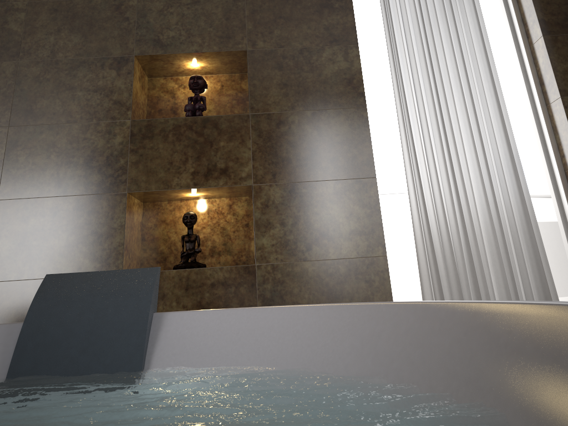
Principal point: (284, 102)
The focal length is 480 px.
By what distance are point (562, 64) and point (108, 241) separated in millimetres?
2428

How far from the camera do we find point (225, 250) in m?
2.42

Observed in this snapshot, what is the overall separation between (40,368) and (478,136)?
198 cm

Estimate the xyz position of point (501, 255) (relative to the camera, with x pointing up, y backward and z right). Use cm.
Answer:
(-68, -213, 97)

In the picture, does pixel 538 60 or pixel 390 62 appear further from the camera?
pixel 538 60

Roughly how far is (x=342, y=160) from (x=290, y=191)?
0.29 metres

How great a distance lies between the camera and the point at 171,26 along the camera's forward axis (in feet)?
8.39

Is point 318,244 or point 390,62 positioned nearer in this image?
point 318,244

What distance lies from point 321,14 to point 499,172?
47.0 inches

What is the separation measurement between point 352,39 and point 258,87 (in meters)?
0.57

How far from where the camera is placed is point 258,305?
2068 mm

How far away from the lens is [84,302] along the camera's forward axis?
130 cm

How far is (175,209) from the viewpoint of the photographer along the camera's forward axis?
2490 millimetres

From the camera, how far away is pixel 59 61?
247 cm

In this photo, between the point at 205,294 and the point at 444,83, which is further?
the point at 444,83

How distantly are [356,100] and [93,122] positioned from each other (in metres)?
1.31

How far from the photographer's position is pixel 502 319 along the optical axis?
704 millimetres

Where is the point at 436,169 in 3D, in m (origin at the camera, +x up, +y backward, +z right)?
(-0.31, -2.24, 0.71)

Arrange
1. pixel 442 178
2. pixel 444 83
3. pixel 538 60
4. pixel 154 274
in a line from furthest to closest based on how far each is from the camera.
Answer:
pixel 538 60 → pixel 444 83 → pixel 442 178 → pixel 154 274

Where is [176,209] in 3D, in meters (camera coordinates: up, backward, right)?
(-0.55, -2.49, -0.56)

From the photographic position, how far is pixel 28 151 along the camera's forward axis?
2297mm

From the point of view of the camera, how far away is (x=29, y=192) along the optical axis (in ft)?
7.30

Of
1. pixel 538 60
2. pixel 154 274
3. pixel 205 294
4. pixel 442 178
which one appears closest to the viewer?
pixel 154 274
